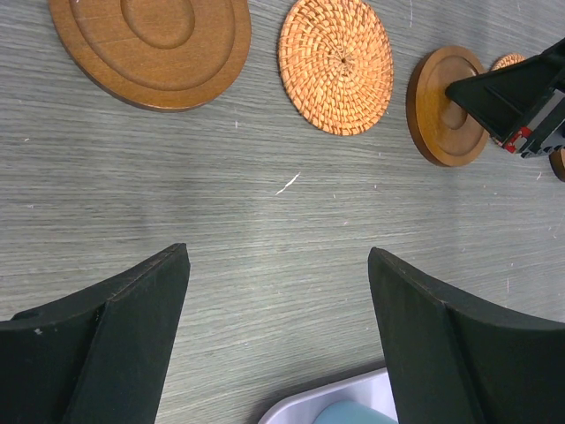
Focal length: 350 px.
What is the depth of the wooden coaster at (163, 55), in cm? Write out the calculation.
True size ≈ 9.8 cm
Opposite edges: (70, 55), (246, 55)
Size in the image = 246 - 70 = 176 px
Depth = focal length · true size / size in the image = 350 · 9.8 / 176 = 19.5 cm
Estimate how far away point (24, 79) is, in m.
0.18
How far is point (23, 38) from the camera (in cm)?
17.5
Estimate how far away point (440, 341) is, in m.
0.08
